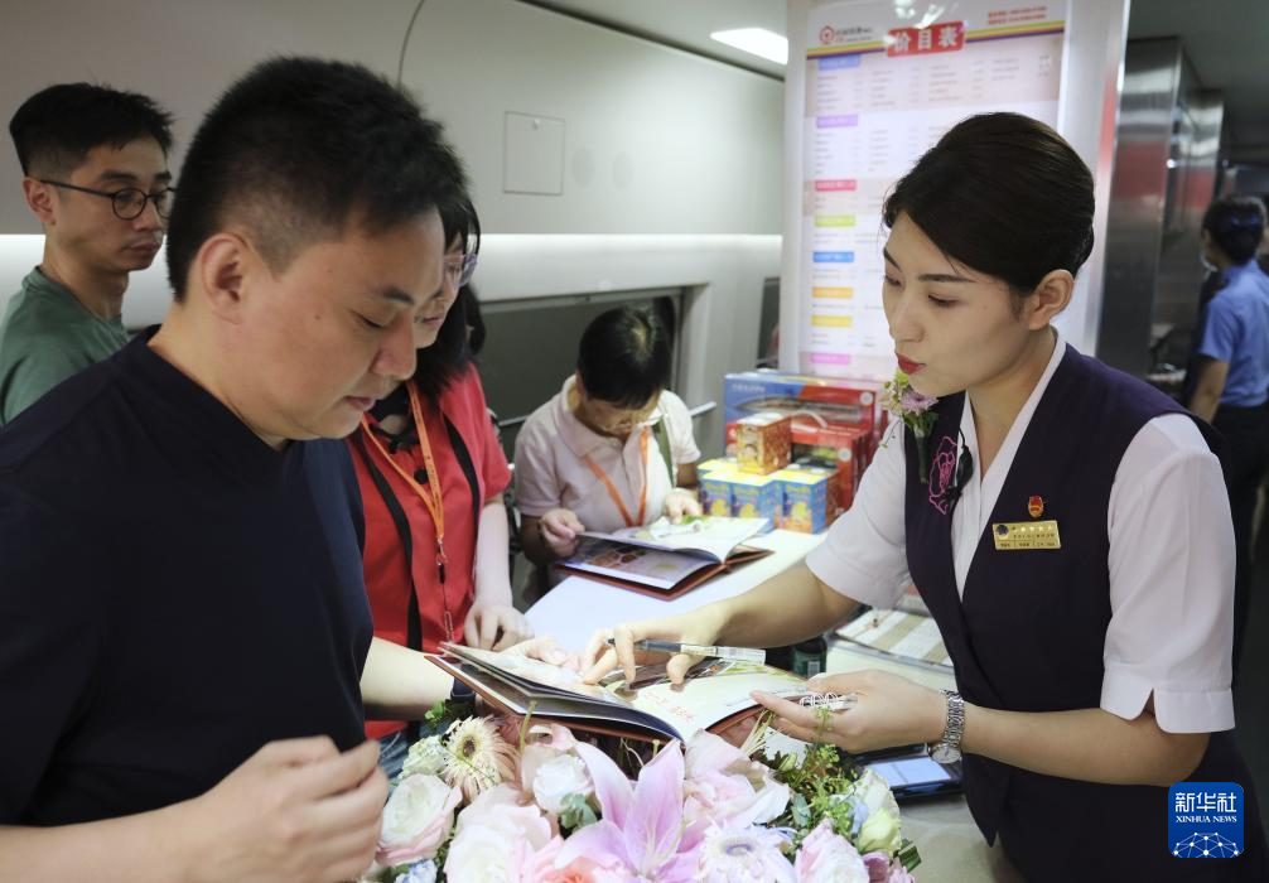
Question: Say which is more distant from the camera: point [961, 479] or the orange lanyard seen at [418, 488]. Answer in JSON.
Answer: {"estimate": "orange lanyard seen at [418, 488]"}

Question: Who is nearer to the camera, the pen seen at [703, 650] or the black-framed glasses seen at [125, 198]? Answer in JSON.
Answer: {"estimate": "pen"}

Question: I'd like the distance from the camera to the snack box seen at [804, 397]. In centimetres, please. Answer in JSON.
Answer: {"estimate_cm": 194.5}

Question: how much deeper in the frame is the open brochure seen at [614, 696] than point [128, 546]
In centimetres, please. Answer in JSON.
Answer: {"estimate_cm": 20.1}

